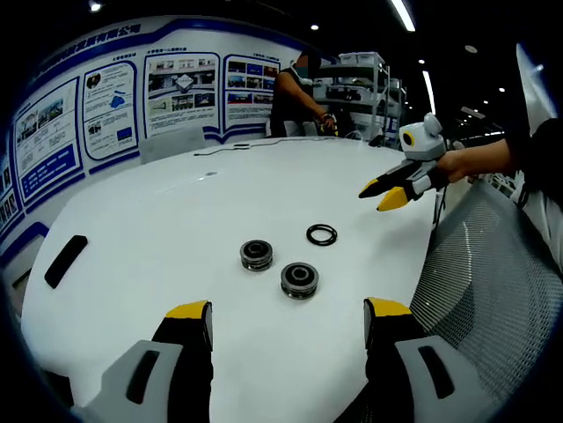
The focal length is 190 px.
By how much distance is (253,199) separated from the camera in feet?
1.324

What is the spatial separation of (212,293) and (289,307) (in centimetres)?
9.0

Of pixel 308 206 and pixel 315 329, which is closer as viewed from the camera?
pixel 315 329

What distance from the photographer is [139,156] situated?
1539mm

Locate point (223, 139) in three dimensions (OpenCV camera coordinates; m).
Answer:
(-0.827, -1.028, 2.255)

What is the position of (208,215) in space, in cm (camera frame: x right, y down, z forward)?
(-14.9, -0.2, 34.2)

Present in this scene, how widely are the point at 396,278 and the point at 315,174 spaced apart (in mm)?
417

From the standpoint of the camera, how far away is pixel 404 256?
24.6 cm

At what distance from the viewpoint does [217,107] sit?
195.1cm

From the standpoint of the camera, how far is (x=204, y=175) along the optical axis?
21.77 inches

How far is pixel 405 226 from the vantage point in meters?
0.320

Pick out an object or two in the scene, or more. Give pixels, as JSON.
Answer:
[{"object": "black phone", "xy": [66, 261]}, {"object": "black rubber ring", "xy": [322, 234]}]

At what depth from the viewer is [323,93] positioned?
231.7 centimetres

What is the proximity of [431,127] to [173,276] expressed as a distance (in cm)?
43.9

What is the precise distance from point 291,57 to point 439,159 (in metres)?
3.143

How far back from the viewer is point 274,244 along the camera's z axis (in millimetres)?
274

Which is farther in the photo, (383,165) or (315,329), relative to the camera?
(383,165)
